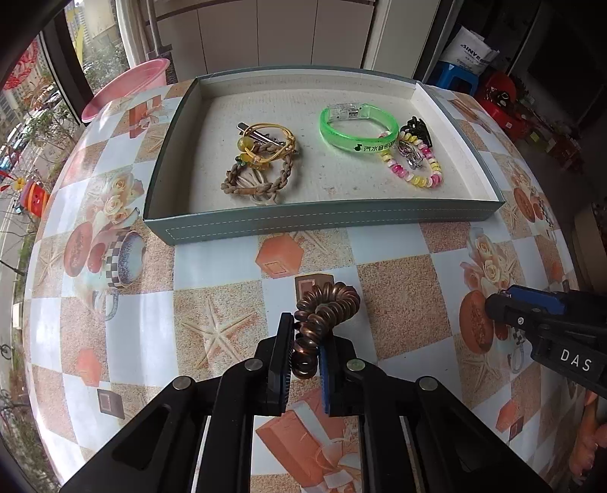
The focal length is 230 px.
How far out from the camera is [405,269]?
159 mm

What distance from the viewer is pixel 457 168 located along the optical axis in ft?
0.675

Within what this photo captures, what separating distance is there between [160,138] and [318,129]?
0.170m

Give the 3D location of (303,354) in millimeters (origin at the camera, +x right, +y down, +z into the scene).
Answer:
(-1, 43, 99)

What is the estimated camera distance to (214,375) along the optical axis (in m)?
0.124

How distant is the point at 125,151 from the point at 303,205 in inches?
8.77

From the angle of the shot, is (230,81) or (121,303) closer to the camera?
(121,303)

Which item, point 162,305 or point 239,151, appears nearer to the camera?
point 162,305

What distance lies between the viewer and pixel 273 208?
129 millimetres

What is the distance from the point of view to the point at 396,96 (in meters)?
0.250

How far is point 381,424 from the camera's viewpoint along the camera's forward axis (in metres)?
0.051

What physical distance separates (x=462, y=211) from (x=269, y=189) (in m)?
0.157

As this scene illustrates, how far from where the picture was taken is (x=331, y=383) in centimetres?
7.3

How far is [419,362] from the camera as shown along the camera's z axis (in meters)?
0.135

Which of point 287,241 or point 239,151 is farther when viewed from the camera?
point 239,151

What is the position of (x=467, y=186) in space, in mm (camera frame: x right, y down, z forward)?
(170, -77, 197)

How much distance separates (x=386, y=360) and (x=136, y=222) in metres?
0.216

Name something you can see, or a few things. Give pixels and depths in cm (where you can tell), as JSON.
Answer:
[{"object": "tablecloth", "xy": [398, 288], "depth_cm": 15.4}, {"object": "shallow grey tray", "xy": [398, 218], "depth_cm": 16.3}, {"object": "window", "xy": [46, 114]}, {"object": "clear green bangle", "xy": [357, 131]}, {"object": "pink-and-yellow coil band", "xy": [417, 171]}, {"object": "coppery spiral tie", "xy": [323, 315]}]
